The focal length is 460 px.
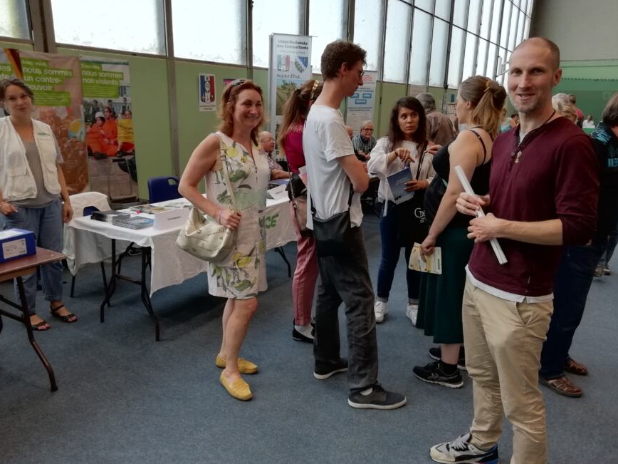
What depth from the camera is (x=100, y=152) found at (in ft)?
13.2

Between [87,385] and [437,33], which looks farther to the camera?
[437,33]

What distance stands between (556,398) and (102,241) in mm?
2915

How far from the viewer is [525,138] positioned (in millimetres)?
1245

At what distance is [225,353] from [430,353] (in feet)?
3.72

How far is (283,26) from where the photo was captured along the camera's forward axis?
19.1ft

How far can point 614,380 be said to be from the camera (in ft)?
7.87

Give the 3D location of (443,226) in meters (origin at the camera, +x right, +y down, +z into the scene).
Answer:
(0.58, -0.02, 1.98)

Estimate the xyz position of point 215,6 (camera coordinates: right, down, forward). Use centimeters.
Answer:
(-100, -240, 490)

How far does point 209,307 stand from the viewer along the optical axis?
3155 mm

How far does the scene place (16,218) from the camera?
2587 millimetres

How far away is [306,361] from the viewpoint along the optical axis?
2472 millimetres

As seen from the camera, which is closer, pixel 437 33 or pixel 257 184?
pixel 257 184

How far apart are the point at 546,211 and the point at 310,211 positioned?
927mm

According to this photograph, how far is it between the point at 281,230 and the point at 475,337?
226 centimetres

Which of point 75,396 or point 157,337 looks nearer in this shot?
point 75,396

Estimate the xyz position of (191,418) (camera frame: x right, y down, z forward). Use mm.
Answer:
(-510, 809, 1981)

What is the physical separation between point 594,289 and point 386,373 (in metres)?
2.33

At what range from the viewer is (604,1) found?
1340 centimetres

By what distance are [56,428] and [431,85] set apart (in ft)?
31.5

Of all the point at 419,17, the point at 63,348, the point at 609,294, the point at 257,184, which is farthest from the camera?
the point at 419,17

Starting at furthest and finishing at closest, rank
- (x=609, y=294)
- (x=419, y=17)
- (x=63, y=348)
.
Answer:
(x=419, y=17) → (x=609, y=294) → (x=63, y=348)

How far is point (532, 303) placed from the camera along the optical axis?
1.29 meters
